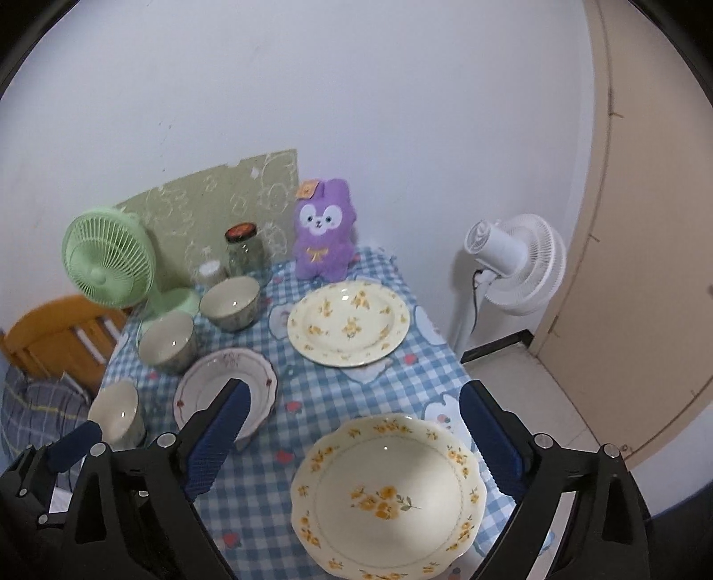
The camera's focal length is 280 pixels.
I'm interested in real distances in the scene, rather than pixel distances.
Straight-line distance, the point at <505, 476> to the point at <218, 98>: 66.8 cm.
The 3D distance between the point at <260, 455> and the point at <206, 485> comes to 29.6 cm.
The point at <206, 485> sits 6.7 cm from the camera.
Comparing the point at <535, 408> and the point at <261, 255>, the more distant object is the point at <535, 408>.
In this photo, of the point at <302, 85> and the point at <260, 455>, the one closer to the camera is the point at <260, 455>.
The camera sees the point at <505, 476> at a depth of 6.6 cm.
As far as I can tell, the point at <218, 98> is 39.2 cm from the camera.
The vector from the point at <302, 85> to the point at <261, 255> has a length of 39.0 cm.
